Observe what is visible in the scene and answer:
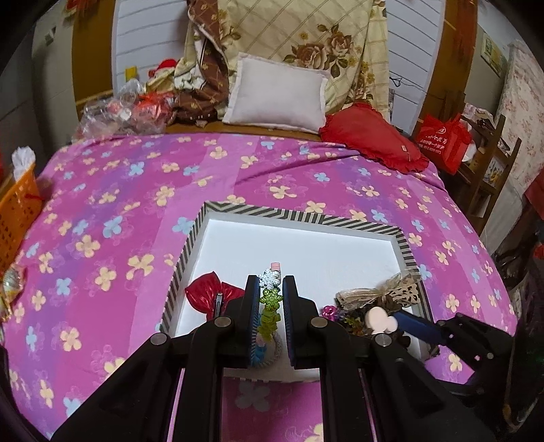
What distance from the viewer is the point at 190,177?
1.285 feet

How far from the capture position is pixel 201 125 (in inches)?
26.86

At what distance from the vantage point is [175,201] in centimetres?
32.4

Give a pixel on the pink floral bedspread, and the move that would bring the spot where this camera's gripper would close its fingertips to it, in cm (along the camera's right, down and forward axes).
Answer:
(102, 211), offset (-32.2, -6.7, 16.8)

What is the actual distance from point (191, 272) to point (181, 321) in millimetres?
65

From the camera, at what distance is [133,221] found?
28.7cm

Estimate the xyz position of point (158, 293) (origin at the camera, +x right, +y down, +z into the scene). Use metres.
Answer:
(-0.142, 0.081, 0.225)

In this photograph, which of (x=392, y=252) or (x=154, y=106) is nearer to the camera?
(x=392, y=252)

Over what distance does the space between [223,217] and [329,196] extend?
217 millimetres

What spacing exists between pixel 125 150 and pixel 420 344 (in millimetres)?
772

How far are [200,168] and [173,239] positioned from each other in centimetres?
19.9

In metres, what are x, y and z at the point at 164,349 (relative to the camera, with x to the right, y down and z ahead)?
(-0.039, 0.044, 0.060)

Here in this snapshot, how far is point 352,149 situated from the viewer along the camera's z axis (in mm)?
586

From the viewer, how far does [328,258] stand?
295mm

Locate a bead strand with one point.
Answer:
[270, 302]

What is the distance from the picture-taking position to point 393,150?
1.869 ft

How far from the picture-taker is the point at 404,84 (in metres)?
0.757

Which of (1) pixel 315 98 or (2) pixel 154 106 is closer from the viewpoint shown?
(2) pixel 154 106

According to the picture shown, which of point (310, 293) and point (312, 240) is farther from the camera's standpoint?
point (312, 240)
